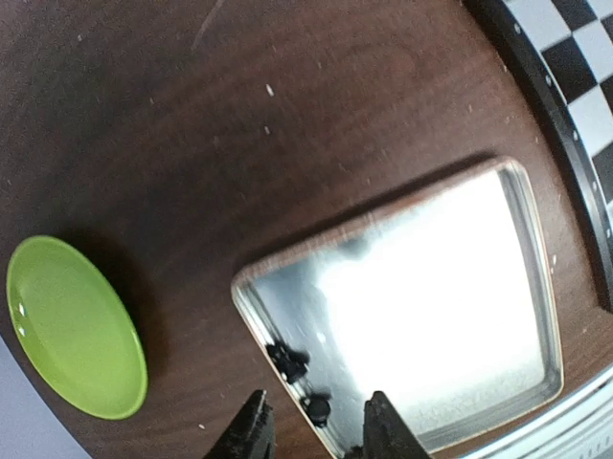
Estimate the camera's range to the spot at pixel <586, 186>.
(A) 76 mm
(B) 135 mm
B
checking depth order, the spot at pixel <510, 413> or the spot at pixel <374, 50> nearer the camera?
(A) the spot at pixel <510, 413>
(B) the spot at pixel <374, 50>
B
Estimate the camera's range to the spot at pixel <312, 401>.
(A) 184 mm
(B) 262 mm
A
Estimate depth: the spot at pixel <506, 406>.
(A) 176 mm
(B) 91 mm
A
